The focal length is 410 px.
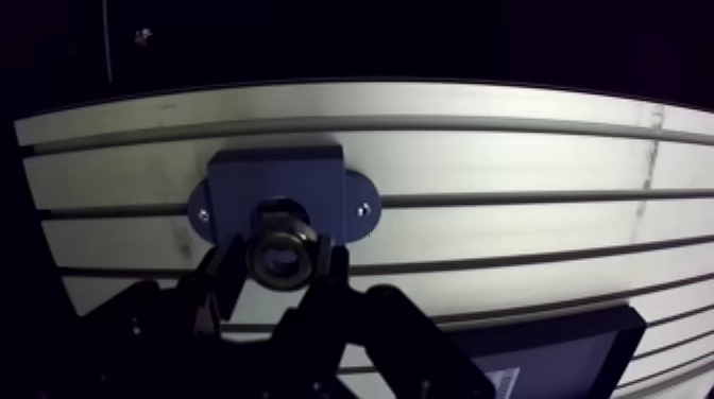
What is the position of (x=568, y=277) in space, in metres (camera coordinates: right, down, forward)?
(0.174, 0.054, 0.291)

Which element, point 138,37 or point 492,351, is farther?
point 492,351

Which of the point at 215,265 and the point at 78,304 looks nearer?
the point at 215,265

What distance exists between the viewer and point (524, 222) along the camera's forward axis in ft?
0.873

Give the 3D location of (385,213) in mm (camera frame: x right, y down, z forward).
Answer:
(20, 2, 256)

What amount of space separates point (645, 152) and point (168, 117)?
333mm

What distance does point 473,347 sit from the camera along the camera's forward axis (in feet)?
0.945

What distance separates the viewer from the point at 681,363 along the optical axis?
377 mm

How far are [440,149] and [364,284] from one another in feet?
0.347

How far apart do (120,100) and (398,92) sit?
169mm

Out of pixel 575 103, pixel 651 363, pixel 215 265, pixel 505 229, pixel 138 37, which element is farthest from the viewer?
pixel 651 363

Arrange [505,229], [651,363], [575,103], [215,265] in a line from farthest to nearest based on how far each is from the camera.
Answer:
1. [651,363]
2. [505,229]
3. [575,103]
4. [215,265]

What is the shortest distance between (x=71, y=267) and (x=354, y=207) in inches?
9.03

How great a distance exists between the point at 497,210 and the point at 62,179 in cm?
30.2

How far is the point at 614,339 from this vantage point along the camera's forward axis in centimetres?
32.3

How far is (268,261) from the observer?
0.578ft

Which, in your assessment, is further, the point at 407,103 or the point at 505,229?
the point at 505,229

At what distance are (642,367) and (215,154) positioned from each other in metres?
0.494

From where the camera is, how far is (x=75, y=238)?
0.820 ft

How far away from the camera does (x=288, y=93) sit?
0.726 feet

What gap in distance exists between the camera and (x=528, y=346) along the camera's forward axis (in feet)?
0.927

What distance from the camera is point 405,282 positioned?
0.281 meters

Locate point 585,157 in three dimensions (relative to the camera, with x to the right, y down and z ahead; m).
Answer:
(0.162, -0.037, 0.248)
